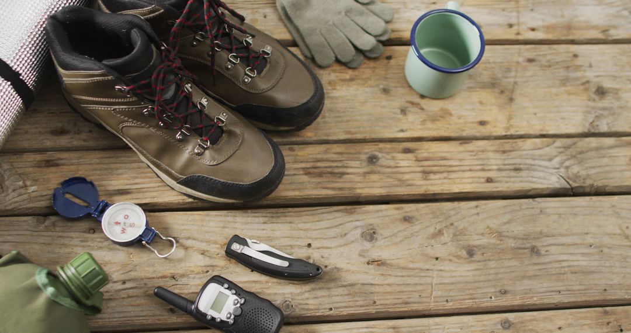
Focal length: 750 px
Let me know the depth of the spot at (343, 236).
81 centimeters
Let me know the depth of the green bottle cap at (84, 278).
66 centimeters
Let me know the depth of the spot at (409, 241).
82 centimeters
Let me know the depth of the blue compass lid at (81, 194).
80 centimeters
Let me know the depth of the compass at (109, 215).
78 centimeters
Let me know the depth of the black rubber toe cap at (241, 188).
78 centimeters
